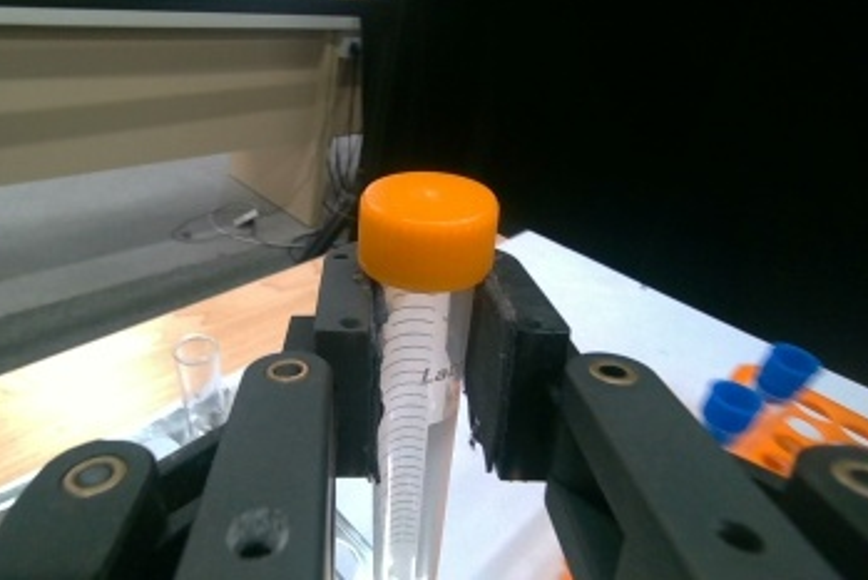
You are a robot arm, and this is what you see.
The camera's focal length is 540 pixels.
Question: the orange screw cap broader than 5cm
Yes or no?
Answer: No.

Question: What's the z-distance of the orange screw cap from the camera in centimeters?
Answer: 8.6cm.

